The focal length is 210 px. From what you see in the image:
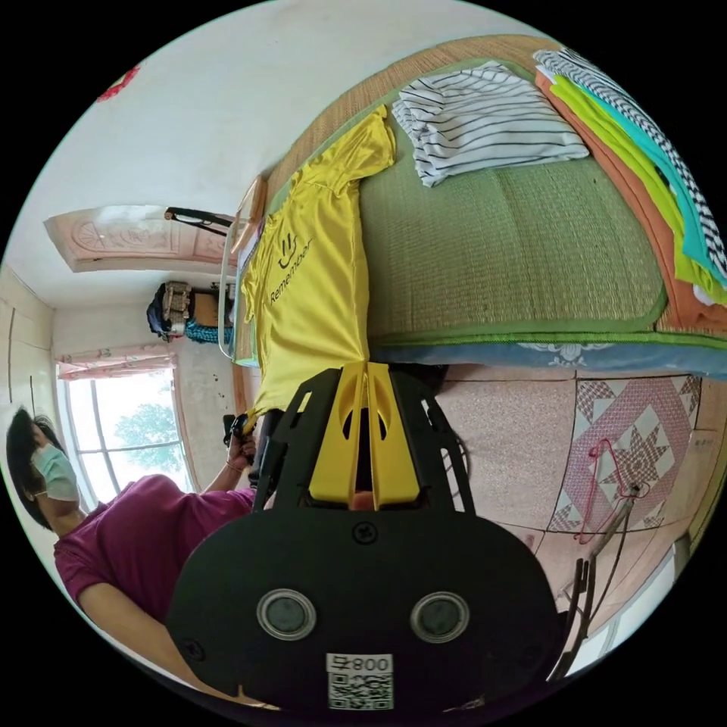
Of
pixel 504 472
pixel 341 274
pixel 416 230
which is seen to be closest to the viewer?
pixel 416 230

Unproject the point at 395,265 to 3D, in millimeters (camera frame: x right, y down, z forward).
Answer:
(48, -170, 318)

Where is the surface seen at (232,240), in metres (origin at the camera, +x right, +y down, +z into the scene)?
(-0.777, -0.755, 0.951)

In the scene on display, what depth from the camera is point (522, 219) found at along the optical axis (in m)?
0.17

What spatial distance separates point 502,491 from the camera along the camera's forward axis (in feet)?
2.08

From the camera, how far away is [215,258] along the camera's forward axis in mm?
1632

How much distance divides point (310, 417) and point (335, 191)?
1.830 ft

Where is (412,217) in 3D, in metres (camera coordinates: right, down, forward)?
(0.076, -0.250, 0.290)

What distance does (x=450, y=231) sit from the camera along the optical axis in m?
0.25

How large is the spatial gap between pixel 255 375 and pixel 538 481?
2.87m

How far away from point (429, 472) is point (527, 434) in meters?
0.77

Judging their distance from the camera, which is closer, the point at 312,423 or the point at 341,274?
the point at 312,423

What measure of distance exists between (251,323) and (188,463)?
2.99 meters

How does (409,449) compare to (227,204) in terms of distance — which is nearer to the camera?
(409,449)

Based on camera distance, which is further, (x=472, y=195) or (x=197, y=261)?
(x=197, y=261)

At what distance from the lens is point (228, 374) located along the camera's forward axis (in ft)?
9.24

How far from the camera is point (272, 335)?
2.002ft

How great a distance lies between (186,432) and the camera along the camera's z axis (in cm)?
232.1

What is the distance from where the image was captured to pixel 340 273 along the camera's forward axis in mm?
391

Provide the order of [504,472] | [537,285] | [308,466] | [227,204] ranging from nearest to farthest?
[308,466], [537,285], [504,472], [227,204]

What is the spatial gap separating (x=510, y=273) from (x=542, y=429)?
63.5 centimetres

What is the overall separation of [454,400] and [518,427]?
26.1cm

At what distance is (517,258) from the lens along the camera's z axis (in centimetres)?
18.9
